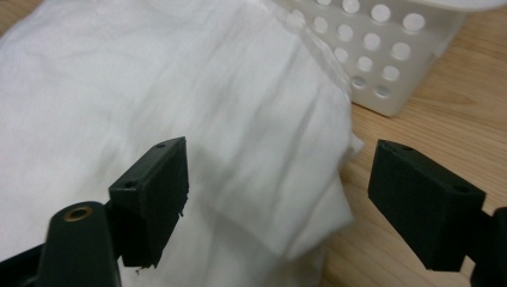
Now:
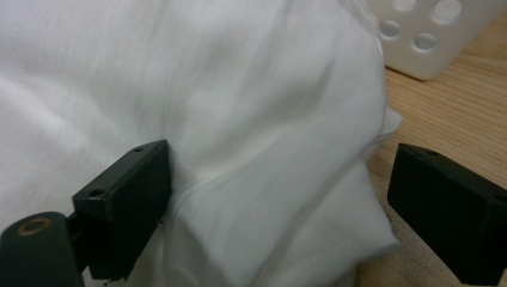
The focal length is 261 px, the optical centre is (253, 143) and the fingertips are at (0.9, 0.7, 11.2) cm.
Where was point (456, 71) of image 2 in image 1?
[413, 110]
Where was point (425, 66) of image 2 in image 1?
[387, 106]
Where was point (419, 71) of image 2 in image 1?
[384, 110]
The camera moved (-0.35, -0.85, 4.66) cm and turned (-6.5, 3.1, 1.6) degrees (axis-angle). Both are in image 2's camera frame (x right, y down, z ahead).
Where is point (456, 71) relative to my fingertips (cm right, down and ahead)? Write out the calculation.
Match in image 1: (413, 110)
Lens distortion: small
Without the rotation = (413, 110) rotated by (6.5, -3.1, -1.6) degrees = (396, 77)
Shift in x = 396 - 456 = -60 px
Pixels from centre = 396 - 253 = 143 px
Depth = (focal length · move right - pixels from centre · move ahead) / shift = (261 · (-0.35) - 143 · 4.66) / (-60) = (-91.35 - 666.38) / (-60) = -757.73 / (-60) = 12.6 cm
Right of the camera = (x - centre x) · depth / focal length = (456 - 253) · 12.6 / 261 = 9.8 cm
Down from the camera = (y - centre y) · depth / focal length = (71 - 143) · 12.6 / 261 = -3.5 cm
From the fingertips = (right, down, depth) - fingertips = (9.8, -3.5, 12.6) - (0.9, 0.7, 11.2) = (8.9, -4.2, 1.4) cm
Between the fingers? no
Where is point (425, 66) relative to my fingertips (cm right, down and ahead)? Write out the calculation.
Match in image 1: (387, 106)
Lens distortion: small
Without the rotation = (387, 106) rotated by (6.5, -3.1, -1.6) degrees = (371, 73)
Shift in x = 371 - 425 = -54 px
Pixels from centre = 371 - 253 = 118 px
Depth = (focal length · move right - pixels from centre · move ahead) / shift = (261 · (-0.35) - 118 · 4.66) / (-54) = (-91.35 - 549.88) / (-54) = -641.23 / (-54) = 11.9 cm
Right of the camera = (x - centre x) · depth / focal length = (425 - 253) · 11.9 / 261 = 7.8 cm
Down from the camera = (y - centre y) · depth / focal length = (66 - 143) · 11.9 / 261 = -3.5 cm
From the fingertips = (right, down, depth) - fingertips = (7.8, -3.5, 11.9) - (0.9, 0.7, 11.2) = (6.9, -4.2, 0.7) cm
Between the fingers? no
